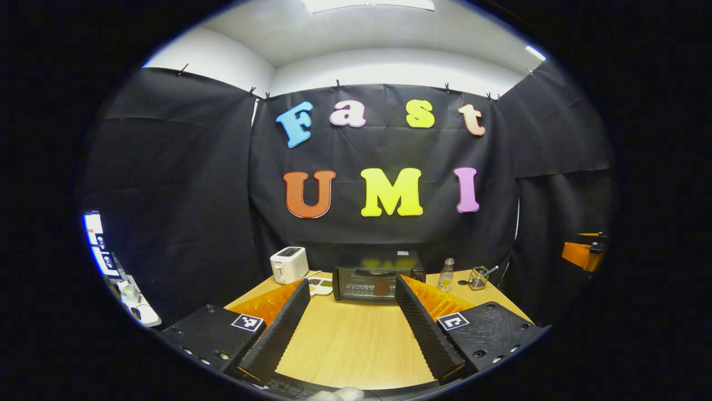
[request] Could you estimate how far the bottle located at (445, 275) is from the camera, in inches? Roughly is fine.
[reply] Approximately 24 in.
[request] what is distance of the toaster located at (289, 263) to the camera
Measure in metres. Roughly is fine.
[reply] The toaster located at (289, 263) sits about 0.74 m away.
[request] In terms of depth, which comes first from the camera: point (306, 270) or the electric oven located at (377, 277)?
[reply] The electric oven located at (377, 277) is closer to the camera.
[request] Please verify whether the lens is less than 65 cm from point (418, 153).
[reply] No.
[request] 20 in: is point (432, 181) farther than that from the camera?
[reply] Yes.
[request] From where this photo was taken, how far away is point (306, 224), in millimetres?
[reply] It's roughly 1017 mm from the lens.
